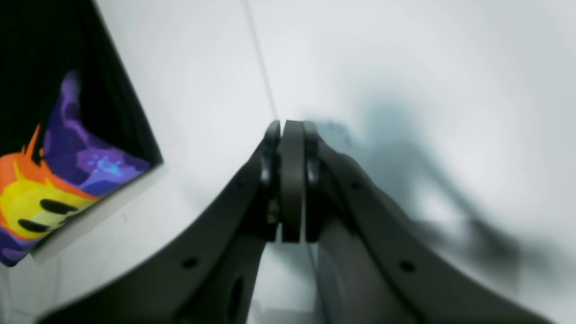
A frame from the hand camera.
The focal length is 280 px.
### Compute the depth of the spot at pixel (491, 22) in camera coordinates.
11.9 cm.

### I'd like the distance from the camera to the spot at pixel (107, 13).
20.4 cm.

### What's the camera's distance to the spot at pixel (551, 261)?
11.4 cm.

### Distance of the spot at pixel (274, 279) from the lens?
16.1 cm.

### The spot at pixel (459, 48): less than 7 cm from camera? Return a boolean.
False

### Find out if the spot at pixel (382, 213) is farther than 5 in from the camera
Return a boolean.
False

